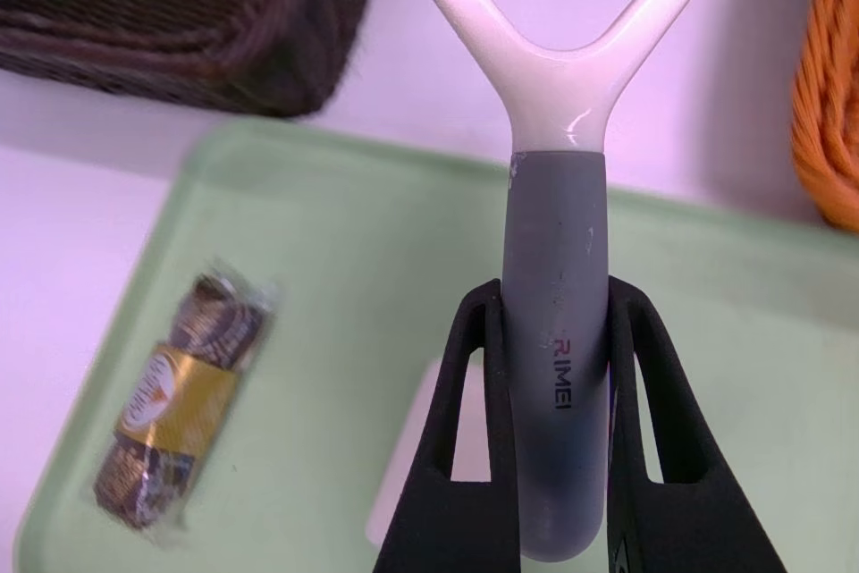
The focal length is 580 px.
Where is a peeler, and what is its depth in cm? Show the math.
Location: (555, 295)
Opposite edges: (562, 51), (562, 560)
Apparent size = 560 - 51 = 509 px
True size ≈ 10.0 cm
Depth = focal length × true size / apparent size = 580 × 10.0 / 509 = 11.4 cm
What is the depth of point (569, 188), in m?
0.104
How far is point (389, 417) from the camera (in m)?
0.279
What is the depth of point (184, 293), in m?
0.310
